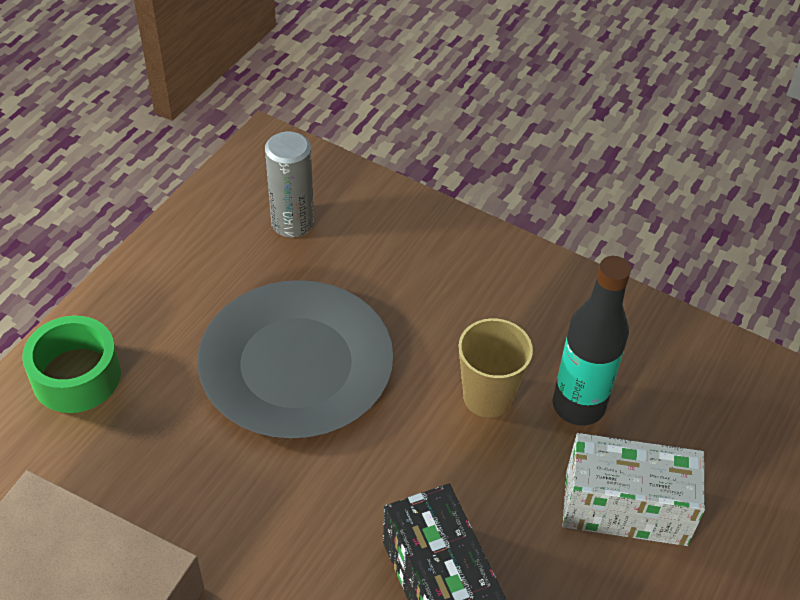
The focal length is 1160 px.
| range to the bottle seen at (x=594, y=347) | 1.2m |
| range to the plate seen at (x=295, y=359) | 1.3m |
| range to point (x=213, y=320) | 1.3m |
